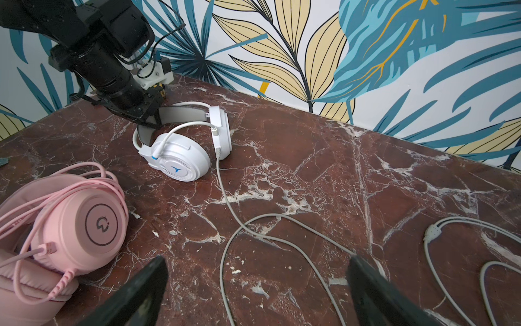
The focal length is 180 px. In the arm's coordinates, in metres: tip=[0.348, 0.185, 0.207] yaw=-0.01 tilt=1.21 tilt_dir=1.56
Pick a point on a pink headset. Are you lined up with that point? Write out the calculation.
Pink headset: at (70, 225)
Spot straight below the gripper: (251, 309)
Error right in the picture ≈ -0.205 m
Error up in the picture ≈ 0.063 m
Picture right, in the arm's axes = (cos(yaw), sin(yaw)) = (cos(-0.01), sin(-0.01)) = (1.000, -0.010)
Picture up, in the arm's axes = (-sin(yaw), cos(yaw)) = (0.010, 1.000)
Move = error right × picture right + error up × picture up = -0.205 × (1.000, -0.010) + 0.063 × (0.010, 1.000) = (-0.204, 0.065) m
Target = tip + move = (0.348, 0.185) + (-0.204, 0.065) = (0.144, 0.250) m
Length of the move = √((-0.204)² + 0.065²) = 0.214 m
Lined up (within 0.02 m)? 0.214 ≥ 0.02, so no
